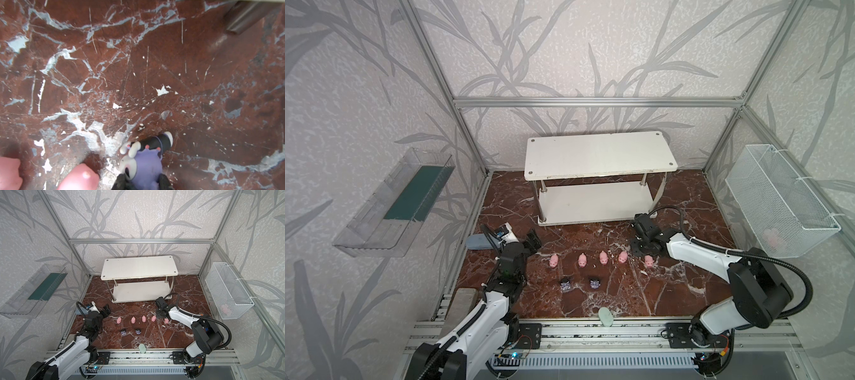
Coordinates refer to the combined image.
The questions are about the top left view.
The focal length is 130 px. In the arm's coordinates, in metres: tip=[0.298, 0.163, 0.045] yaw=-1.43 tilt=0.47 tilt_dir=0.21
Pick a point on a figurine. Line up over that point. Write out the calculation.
Figurine: pixel (146, 168)
Spot straight below the gripper: (139, 180)
Gap right in the picture ~ 0.006 m
Gap up in the picture ~ 0.011 m
Picture right, in the arm's axes = (cos(yaw), sin(yaw)) = (cos(-1.43), sin(-1.43)) = (0.140, -0.990)
Picture up, in the arm's axes = (-sin(yaw), cos(yaw)) = (0.990, 0.140)
Move = gap right * picture right + gap up * picture up = 0.006 * (0.140, -0.990) + 0.011 * (0.990, 0.140) = (0.012, -0.004) m
New position = tip + move = (0.298, 0.163) + (0.012, -0.004) = (0.310, 0.159) m
Distance to move = sqrt(0.012**2 + (-0.004)**2) = 0.013 m
Lined up already (within 0.02 m)? 0.013 < 0.02, so yes
